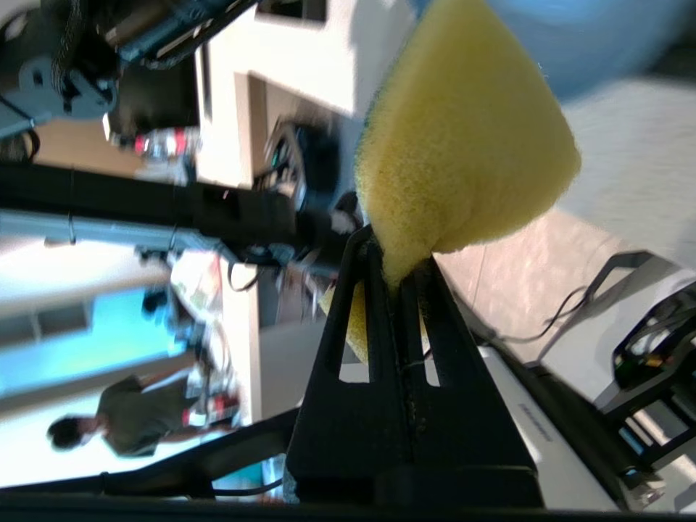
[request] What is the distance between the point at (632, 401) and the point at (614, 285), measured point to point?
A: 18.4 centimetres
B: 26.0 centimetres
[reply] B: 26.0 centimetres
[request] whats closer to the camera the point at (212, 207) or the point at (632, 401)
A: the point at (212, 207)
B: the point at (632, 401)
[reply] A: the point at (212, 207)
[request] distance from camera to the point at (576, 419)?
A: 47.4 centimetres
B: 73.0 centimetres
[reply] A: 47.4 centimetres
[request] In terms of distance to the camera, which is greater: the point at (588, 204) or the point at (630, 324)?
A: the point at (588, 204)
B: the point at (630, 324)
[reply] B: the point at (630, 324)
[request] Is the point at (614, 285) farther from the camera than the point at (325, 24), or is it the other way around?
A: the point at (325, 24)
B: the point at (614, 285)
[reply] B: the point at (614, 285)
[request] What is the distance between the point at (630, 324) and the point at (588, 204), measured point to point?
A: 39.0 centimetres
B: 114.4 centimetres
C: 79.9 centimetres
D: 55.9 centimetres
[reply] C: 79.9 centimetres
